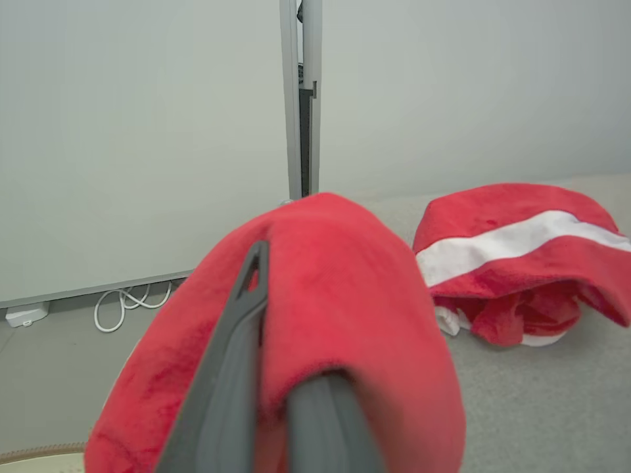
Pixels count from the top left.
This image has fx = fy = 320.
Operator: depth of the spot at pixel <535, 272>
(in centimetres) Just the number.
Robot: 23.0
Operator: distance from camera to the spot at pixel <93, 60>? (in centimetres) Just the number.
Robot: 50.0
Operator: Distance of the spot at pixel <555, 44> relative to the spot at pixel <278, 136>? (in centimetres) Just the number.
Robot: 63.4
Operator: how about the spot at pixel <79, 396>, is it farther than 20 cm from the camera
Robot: yes
